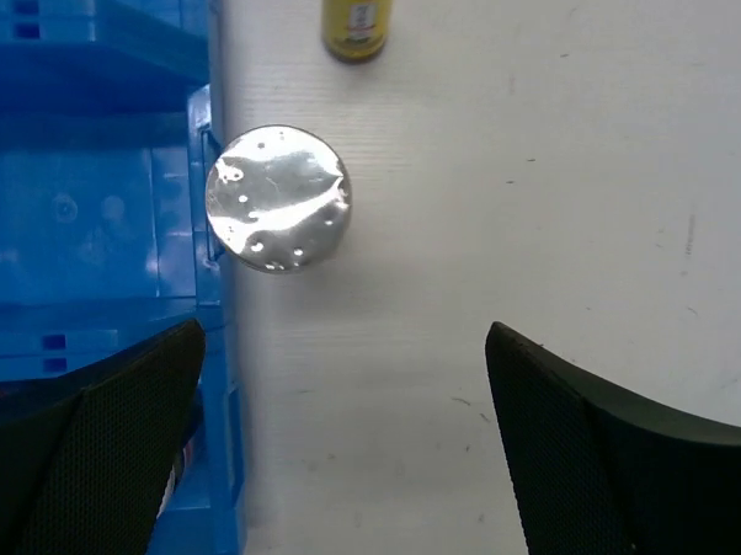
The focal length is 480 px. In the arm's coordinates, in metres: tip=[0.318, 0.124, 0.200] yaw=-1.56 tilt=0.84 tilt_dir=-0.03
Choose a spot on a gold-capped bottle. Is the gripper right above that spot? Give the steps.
Gold-capped bottle: pixel (358, 0)
Where the gripper would land: (342, 287)
Gap right in the picture ≈ 0.008 m
Gap up in the picture ≈ 0.155 m
Picture right, in the arm's axes = (cos(yaw), sin(yaw)) = (cos(-1.56), sin(-1.56)) = (0.011, -1.000)
Picture up, in the arm's axes = (-sin(yaw), cos(yaw)) = (1.000, 0.011)
Move = gap right * picture right + gap up * picture up = 0.008 * (0.011, -1.000) + 0.155 * (1.000, 0.011) = (0.155, -0.006) m
Target = tip + move = (0.318, 0.124) + (0.155, -0.006) = (0.473, 0.118) m
Distance to move = sqrt(0.155^2 + (-0.006)^2) = 0.155 m
Lined up (within 0.02 m)? 0.155 >= 0.02, so no
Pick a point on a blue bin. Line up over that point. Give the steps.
Blue bin: pixel (96, 251)
Where the gripper would land: (342, 287)
Gap right in the picture ≈ -0.167 m
Gap up in the picture ≈ 0.024 m
Picture right, in the arm's axes = (cos(yaw), sin(yaw)) = (cos(-1.56), sin(-1.56)) = (0.011, -1.000)
Picture up, in the arm's axes = (-sin(yaw), cos(yaw)) = (1.000, 0.011)
Move = gap right * picture right + gap up * picture up = -0.167 * (0.011, -1.000) + 0.024 * (1.000, 0.011) = (0.022, 0.167) m
Target = tip + move = (0.318, 0.124) + (0.022, 0.167) = (0.340, 0.291) m
Distance to move = sqrt(0.022^2 + 0.167^2) = 0.168 m
Lined up before the move (within 0.02 m)? 0.168 >= 0.02, so no
